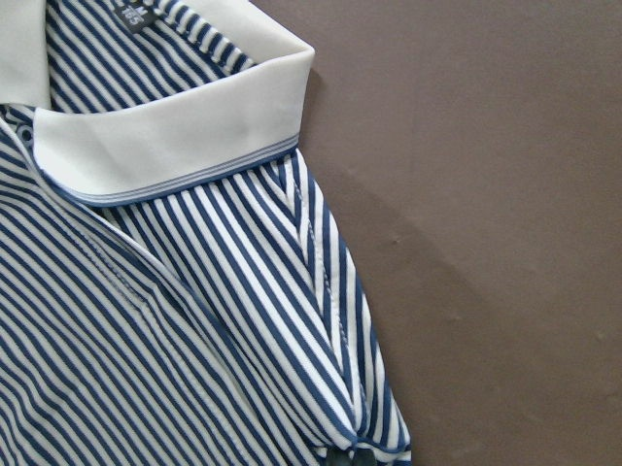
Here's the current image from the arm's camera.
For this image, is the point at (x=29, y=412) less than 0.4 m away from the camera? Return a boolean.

True

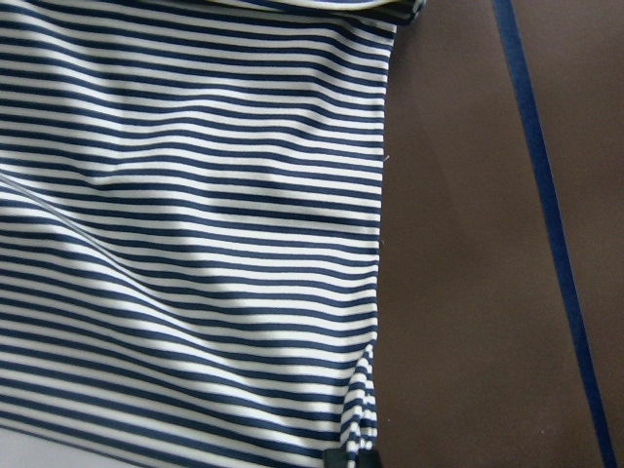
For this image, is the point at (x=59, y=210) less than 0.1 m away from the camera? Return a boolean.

False

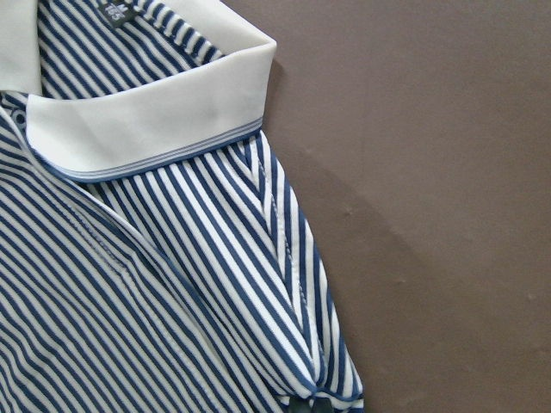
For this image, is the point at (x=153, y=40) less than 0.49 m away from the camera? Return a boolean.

True

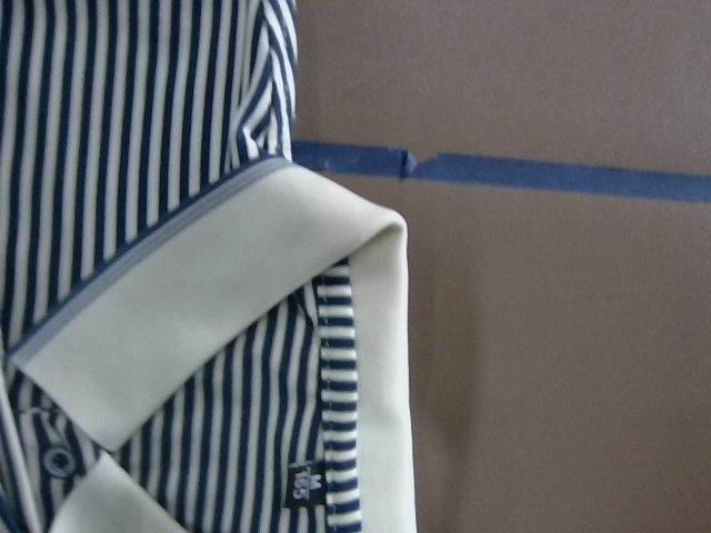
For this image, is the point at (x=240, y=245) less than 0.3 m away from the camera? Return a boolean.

True

